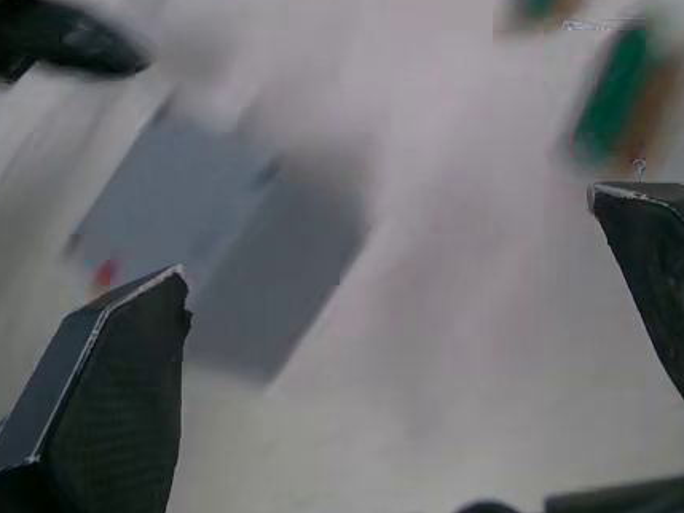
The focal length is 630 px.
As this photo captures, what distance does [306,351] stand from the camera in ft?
0.72

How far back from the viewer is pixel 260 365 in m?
0.22

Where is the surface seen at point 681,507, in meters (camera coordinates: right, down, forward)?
(0.027, 0.020, 0.052)

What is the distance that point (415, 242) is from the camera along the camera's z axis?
8.53 inches

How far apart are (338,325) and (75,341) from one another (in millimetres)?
146

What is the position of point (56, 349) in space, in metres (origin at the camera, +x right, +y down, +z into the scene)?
(-0.034, 0.011, 0.075)

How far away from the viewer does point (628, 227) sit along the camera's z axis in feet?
0.31

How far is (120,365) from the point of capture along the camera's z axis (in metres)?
0.08

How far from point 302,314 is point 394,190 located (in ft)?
0.18

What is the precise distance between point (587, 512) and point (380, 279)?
164 mm

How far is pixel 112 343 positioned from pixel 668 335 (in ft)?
0.24

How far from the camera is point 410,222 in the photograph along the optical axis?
22.0 centimetres

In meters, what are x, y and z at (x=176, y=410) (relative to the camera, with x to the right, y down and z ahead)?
(-0.024, 0.023, 0.094)

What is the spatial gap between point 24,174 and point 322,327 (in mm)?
234

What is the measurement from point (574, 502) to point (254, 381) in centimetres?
17.4

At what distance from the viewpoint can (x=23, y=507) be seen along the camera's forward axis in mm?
65

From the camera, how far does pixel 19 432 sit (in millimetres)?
66

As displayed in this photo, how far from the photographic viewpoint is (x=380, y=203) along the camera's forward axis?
227mm
